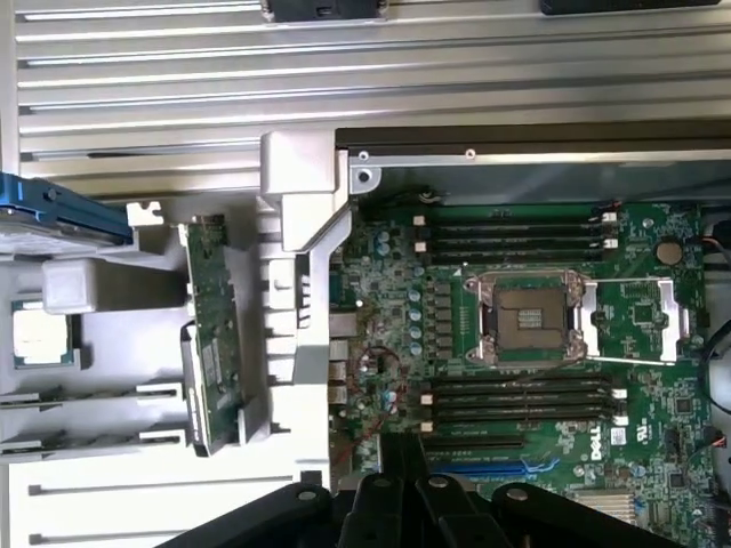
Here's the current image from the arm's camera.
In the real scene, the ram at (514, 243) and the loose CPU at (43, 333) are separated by 0.381 metres, point to point.
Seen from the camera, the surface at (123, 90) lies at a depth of 0.384 metres.
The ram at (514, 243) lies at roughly 0.358 metres from the camera.
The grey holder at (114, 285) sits 0.252 metres from the camera.
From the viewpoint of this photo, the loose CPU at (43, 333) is 0.353 metres away.
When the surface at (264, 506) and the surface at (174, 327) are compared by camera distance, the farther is the surface at (174, 327).
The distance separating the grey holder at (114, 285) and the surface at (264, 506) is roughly 0.203 metres.
